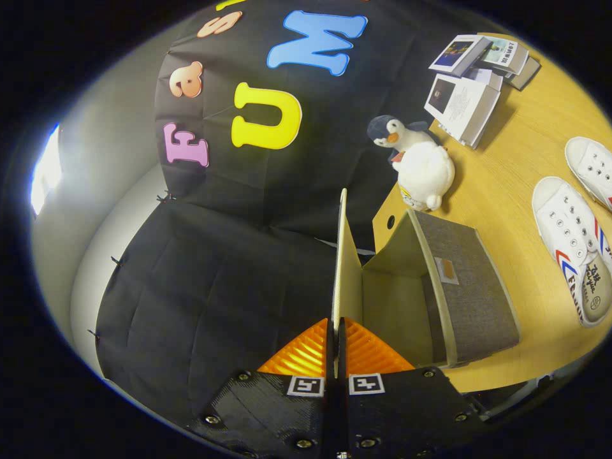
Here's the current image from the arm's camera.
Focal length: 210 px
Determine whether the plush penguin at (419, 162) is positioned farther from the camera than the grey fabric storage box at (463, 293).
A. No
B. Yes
B.
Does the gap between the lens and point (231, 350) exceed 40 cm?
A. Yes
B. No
A.
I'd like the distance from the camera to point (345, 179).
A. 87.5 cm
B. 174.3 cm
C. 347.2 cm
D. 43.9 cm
A.
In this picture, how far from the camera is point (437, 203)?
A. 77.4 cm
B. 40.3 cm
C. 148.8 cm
B.
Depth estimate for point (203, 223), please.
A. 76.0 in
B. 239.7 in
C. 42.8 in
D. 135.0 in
C.
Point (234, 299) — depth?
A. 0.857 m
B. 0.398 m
A.
